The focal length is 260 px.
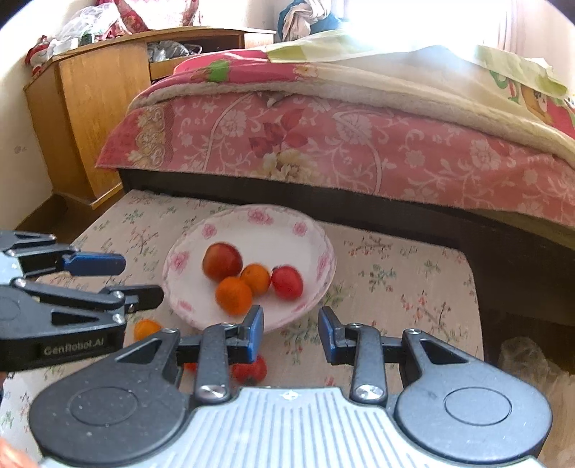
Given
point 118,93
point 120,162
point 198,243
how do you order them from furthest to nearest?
1. point 118,93
2. point 120,162
3. point 198,243

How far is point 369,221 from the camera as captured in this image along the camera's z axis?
0.334 m

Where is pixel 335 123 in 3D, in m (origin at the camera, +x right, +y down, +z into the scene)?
(0.054, -0.150, 0.291)

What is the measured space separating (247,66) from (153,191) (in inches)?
11.15

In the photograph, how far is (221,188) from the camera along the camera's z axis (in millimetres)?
386

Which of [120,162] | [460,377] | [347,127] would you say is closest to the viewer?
[460,377]

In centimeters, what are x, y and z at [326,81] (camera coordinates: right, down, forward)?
(4.3, -19.5, 26.5)

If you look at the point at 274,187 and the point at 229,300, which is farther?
the point at 274,187

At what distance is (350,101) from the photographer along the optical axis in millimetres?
275

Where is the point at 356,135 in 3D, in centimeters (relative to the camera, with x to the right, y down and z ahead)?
(7.9, -13.4, 28.6)

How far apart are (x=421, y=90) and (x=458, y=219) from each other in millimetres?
161

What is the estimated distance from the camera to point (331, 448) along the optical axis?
0.132ft

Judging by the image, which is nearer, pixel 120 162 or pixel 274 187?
pixel 274 187

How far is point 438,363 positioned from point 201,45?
1379 millimetres

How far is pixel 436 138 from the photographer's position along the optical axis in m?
0.250

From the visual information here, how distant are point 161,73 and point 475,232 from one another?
3.469 ft

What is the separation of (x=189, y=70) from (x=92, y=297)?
37.4 centimetres

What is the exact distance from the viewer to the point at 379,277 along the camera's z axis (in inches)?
11.12

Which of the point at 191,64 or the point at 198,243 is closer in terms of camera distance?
the point at 198,243

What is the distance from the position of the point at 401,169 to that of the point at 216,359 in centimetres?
28.7

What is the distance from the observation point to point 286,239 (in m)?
0.319

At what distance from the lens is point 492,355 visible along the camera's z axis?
1.392ft

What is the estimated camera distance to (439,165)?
0.853ft
